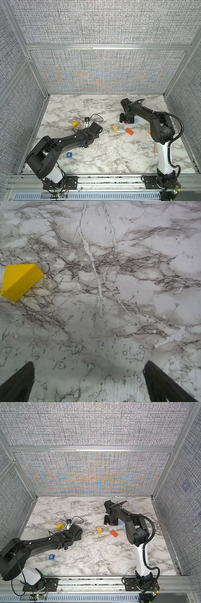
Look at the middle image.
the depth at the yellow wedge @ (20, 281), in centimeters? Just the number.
15.0
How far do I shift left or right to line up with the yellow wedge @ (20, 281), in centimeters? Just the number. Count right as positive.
-8.9
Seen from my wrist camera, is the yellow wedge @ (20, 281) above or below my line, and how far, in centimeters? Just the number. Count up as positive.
4.6
